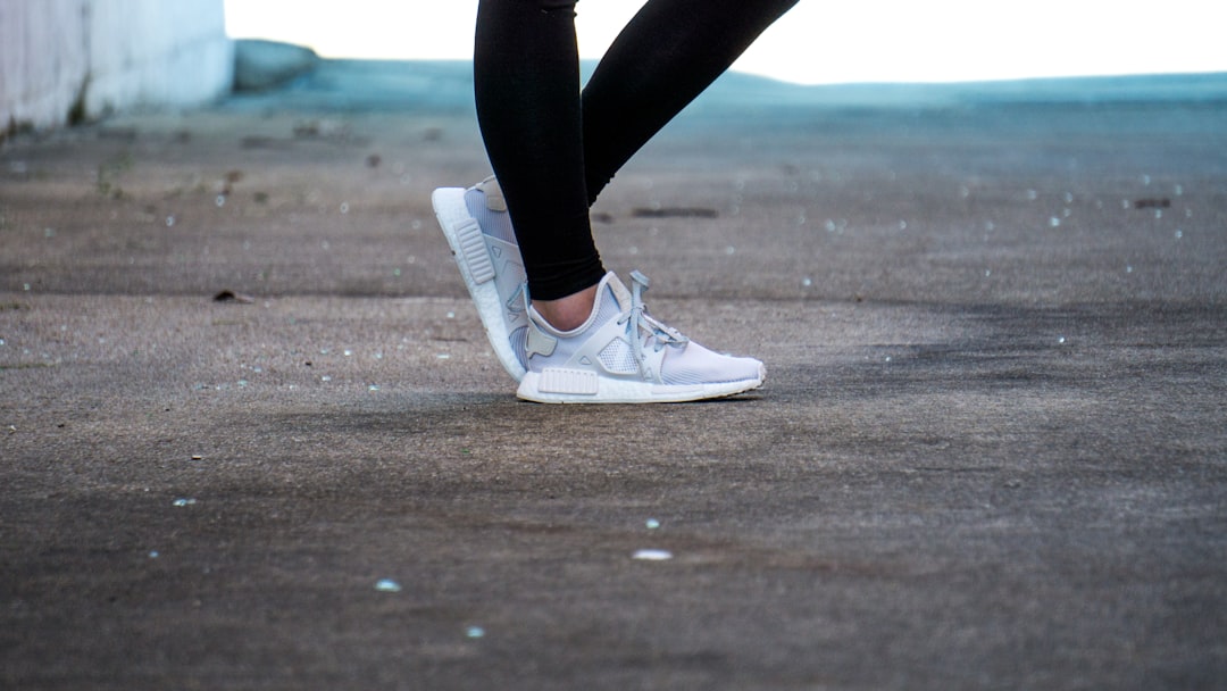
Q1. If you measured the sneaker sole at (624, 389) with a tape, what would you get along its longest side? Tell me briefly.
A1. Best guess, 0.27 meters.

